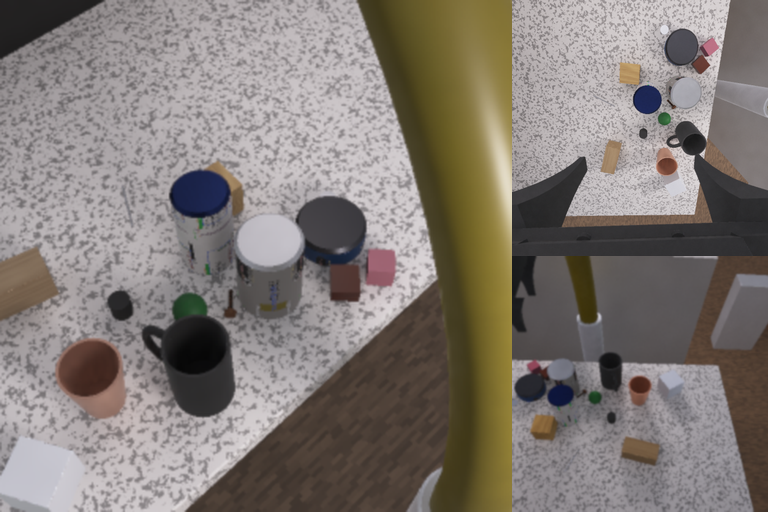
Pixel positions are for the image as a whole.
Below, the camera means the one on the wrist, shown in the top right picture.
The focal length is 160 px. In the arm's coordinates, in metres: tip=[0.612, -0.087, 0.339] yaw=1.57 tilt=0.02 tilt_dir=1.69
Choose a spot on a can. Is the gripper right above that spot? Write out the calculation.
Can: at (647, 98)
Going straight down, the gripper lands at: (643, 100)
Gap right in the image ≈ 0.007 m
Gap up in the image ≈ 0.005 m
Image right, in the arm's axes = (cos(yaw), sin(yaw)) = (cos(1.57), sin(1.57)) = (0.001, 1.000)
Image up, in the arm's axes = (-sin(yaw), cos(yaw)) = (-1.000, 0.001)
Move = gap right * image right + gap up * image up = 0.007 * (0.001, 1.000) + 0.005 * (-1.000, 0.001) = (-0.005, 0.007) m
Goal = tip + move = (0.612, -0.087) + (-0.005, 0.007) = (0.607, -0.080) m
Distance to move = sqrt((-0.005)^2 + 0.007^2) = 0.009 m
Lined up (within 0.02 m)? 0.009 < 0.02, so yes
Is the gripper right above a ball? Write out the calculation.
Ball: at (664, 118)
Going straight down, the gripper lands at: (643, 100)
Gap right in the image ≈ 0.056 m
Gap up in the image ≈ -0.070 m
Image right, in the arm's axes = (cos(yaw), sin(yaw)) = (cos(1.57), sin(1.57)) = (0.001, 1.000)
Image up, in the arm's axes = (-sin(yaw), cos(yaw)) = (-1.000, 0.001)
Move = gap right * image right + gap up * image up = 0.056 * (0.001, 1.000) + (-0.070) * (-1.000, 0.001) = (0.070, 0.056) m
Goal = tip + move = (0.612, -0.087) + (0.070, 0.056) = (0.682, -0.031) m
Distance to move = sqrt(0.070^2 + 0.056^2) = 0.090 m
Lined up (within 0.02 m)? 0.090 >= 0.02, so no
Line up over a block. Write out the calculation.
Block: at (629, 73)
Going straight down, the gripper lands at: (643, 100)
Gap right in the image ≈ -0.035 m
Gap up in the image ≈ 0.055 m
Image right, in the arm's axes = (cos(yaw), sin(yaw)) = (cos(1.57), sin(1.57)) = (0.001, 1.000)
Image up, in the arm's axes = (-sin(yaw), cos(yaw)) = (-1.000, 0.001)
Move = gap right * image right + gap up * image up = -0.035 * (0.001, 1.000) + 0.055 * (-1.000, 0.001) = (-0.055, -0.035) m
Goal = tip + move = (0.612, -0.087) + (-0.055, -0.035) = (0.557, -0.122) m
Distance to move = sqrt((-0.055)^2 + (-0.035)^2) = 0.065 m
Already lined up (within 0.02 m)? 0.065 >= 0.02, so no
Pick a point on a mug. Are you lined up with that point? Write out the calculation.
Mug: at (691, 141)
Going straight down, the gripper lands at: (643, 100)
Gap right in the image ≈ 0.145 m
Gap up in the image ≈ -0.151 m
Image right, in the arm's axes = (cos(yaw), sin(yaw)) = (cos(1.57), sin(1.57)) = (0.001, 1.000)
Image up, in the arm's axes = (-sin(yaw), cos(yaw)) = (-1.000, 0.001)
Move = gap right * image right + gap up * image up = 0.145 * (0.001, 1.000) + (-0.151) * (-1.000, 0.001) = (0.151, 0.145) m
Goal = tip + move = (0.612, -0.087) + (0.151, 0.145) = (0.763, 0.058) m
Distance to move = sqrt(0.151^2 + 0.145^2) = 0.209 m
Lined up (within 0.02 m)? 0.209 >= 0.02, so no
